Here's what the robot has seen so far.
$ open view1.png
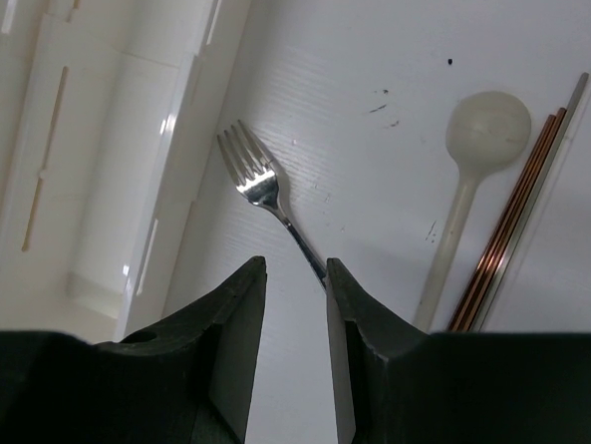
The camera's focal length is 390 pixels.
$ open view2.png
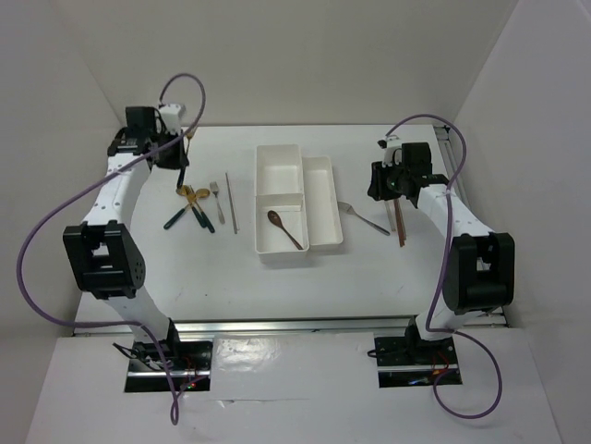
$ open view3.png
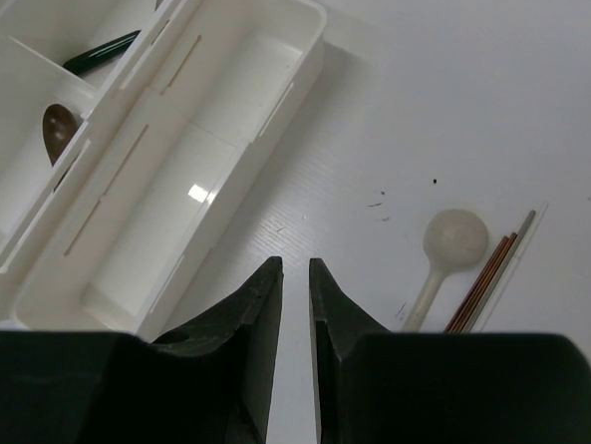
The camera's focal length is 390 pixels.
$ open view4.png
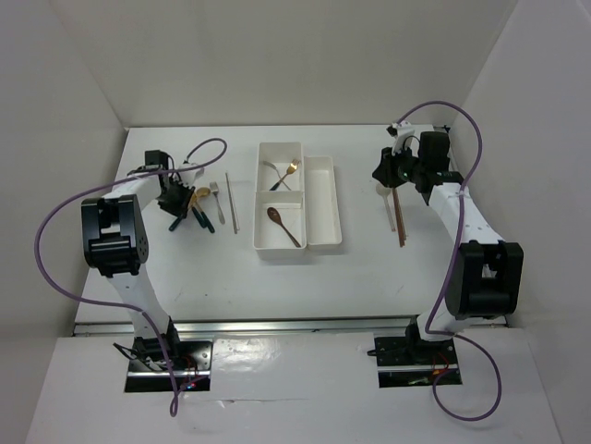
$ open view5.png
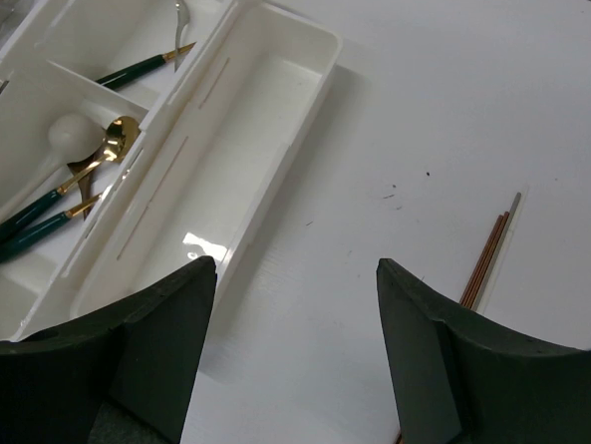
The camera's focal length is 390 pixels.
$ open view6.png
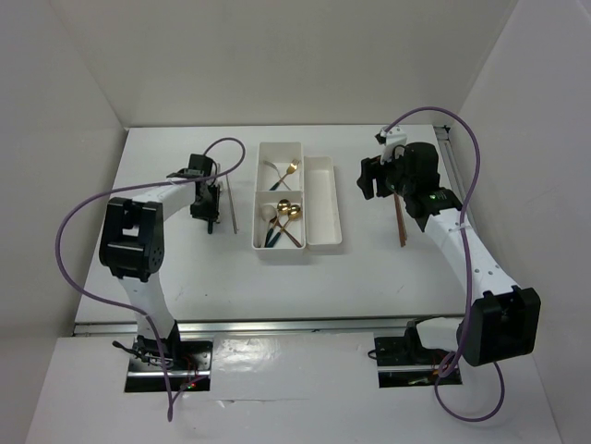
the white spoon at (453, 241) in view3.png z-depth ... 28.3 centimetres
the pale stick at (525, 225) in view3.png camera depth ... 29.7 centimetres
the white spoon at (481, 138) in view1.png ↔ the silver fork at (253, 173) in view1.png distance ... 14.1 centimetres
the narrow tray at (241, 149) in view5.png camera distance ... 38.7 centimetres
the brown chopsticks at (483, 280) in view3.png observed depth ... 29.6 centimetres
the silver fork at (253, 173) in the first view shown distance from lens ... 26.0 centimetres
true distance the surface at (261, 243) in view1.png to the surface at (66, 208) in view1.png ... 14.1 centimetres
